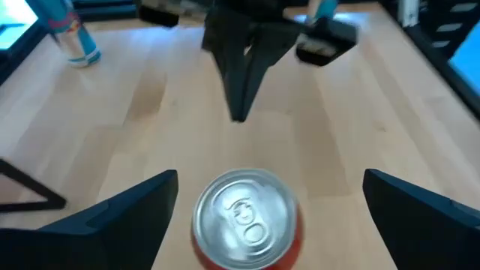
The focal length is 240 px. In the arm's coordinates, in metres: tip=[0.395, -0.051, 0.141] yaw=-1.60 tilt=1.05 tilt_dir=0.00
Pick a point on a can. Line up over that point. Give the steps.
Can: at (55, 13)
Going straight down, the gripper lands at: (263, 204)
Offset right in the image: about -0.292 m
Offset up in the image: about 0.315 m
Image right, in the arm's axes = (cos(yaw), sin(yaw)) = (cos(-1.60), sin(-1.60)) = (-0.029, -1.000)
Image up, in the arm's axes = (-sin(yaw), cos(yaw)) = (1.000, -0.029)
Move = offset right * image right + offset up * image up = -0.292 * (-0.029, -1.000) + 0.315 * (1.000, -0.029) = (0.323, 0.283) m
New position = tip + move = (0.395, -0.051) + (0.323, 0.283) = (0.718, 0.232) m
Length of the move = sqrt(0.323^2 + 0.283^2) = 0.429 m
Lined up to begin with (within 0.02 m)? 0.429 >= 0.02, so no
